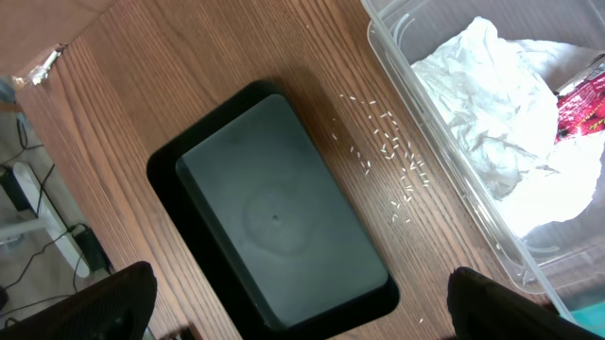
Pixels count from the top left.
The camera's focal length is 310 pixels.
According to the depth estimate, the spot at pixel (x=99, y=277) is 1.572m from the camera.
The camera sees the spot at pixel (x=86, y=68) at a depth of 0.400m.
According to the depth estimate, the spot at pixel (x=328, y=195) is 0.345m from the camera.
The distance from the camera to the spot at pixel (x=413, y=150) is 0.321m.
